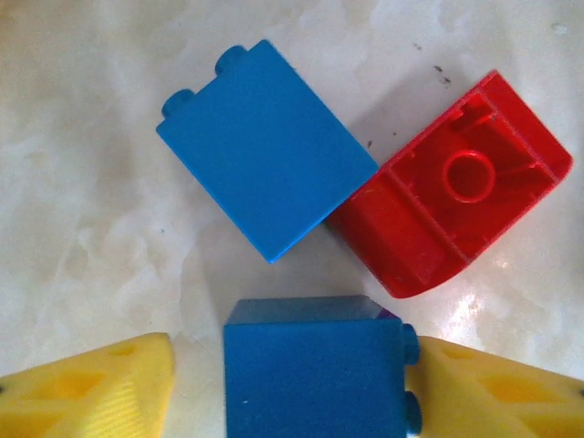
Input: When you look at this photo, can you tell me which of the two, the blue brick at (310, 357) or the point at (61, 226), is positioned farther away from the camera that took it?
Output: point at (61, 226)
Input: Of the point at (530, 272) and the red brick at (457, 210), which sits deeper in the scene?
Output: point at (530, 272)
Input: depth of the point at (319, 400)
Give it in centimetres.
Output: 7.5
